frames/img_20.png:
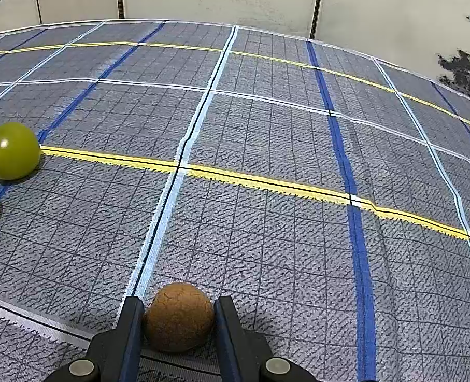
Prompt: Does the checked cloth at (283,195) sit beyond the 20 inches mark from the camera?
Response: No

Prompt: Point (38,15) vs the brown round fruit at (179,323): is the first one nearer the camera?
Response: No

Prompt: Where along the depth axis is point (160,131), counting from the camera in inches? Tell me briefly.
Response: Point (160,131) sits about 8.3 inches away.

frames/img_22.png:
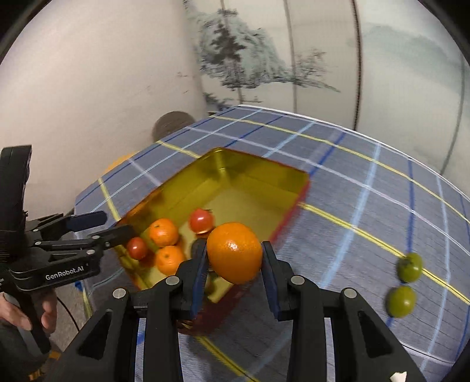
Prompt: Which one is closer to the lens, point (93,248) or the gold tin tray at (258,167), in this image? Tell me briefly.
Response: point (93,248)

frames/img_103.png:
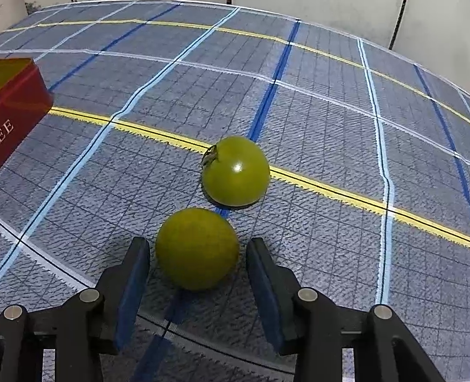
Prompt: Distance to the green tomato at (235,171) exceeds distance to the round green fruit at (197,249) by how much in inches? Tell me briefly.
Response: 1.1 inches behind.

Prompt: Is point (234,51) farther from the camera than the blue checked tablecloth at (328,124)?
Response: Yes

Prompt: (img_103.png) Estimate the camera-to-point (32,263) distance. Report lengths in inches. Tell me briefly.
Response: Approximately 4.5 inches.

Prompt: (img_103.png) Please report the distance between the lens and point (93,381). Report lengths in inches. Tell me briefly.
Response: Point (93,381) sits about 1.7 inches away.

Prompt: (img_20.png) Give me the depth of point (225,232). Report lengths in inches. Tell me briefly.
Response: Roughly 6.2 inches from the viewpoint.

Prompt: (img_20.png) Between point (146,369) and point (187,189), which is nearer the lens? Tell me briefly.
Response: It looks like point (146,369) is nearer.

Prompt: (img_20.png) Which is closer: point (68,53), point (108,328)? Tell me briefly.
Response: Point (108,328) is nearer.

